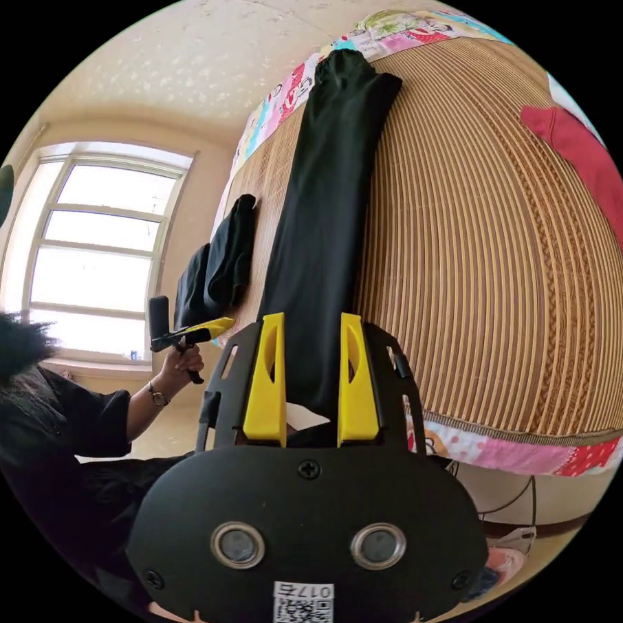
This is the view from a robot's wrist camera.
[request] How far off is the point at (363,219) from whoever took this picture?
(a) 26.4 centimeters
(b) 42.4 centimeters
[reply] a
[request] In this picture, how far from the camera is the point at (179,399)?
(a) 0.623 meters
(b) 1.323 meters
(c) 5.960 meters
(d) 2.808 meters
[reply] b
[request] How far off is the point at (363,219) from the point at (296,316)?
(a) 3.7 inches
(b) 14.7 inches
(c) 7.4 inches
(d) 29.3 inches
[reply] c
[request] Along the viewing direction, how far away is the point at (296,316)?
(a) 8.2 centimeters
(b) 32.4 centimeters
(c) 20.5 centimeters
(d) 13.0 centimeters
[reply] b
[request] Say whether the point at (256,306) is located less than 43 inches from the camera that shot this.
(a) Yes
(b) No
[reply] a
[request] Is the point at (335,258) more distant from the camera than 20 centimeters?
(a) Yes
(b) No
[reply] a
